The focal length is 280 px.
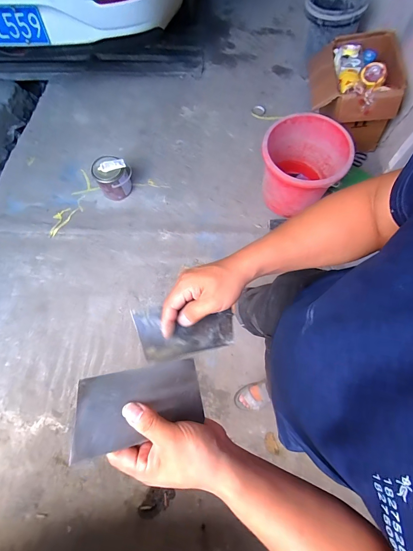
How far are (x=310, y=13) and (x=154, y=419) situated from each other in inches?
93.18

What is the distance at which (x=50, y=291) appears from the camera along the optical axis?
1.39 metres

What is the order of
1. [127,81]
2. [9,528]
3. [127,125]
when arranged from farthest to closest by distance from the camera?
[127,81], [127,125], [9,528]

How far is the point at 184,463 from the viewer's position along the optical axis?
0.27 metres

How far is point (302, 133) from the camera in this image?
1.35m

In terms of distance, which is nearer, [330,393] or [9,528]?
[330,393]

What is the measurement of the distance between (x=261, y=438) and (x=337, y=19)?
2379 mm

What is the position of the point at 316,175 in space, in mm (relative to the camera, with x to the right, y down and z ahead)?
(600, -544, 1542)

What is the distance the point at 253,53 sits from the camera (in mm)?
2276

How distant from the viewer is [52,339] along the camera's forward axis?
4.470 feet

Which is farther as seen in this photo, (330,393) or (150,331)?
(150,331)

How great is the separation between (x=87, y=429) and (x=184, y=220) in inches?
52.00

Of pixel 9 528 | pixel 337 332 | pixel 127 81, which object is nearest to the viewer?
pixel 337 332

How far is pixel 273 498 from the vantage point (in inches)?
11.08

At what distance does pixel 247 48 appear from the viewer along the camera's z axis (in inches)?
90.97

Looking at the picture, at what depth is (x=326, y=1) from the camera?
1.84 m

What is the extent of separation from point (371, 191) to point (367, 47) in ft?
5.91

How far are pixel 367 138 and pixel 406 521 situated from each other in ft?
6.03

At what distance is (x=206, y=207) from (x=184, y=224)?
163mm

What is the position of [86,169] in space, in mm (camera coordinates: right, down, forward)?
(-703, -617, 1668)

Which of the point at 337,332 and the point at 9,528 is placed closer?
the point at 337,332

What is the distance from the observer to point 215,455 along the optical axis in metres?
0.28

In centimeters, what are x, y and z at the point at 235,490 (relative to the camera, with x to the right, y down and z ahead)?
(2.8, 21.0, 27.6)
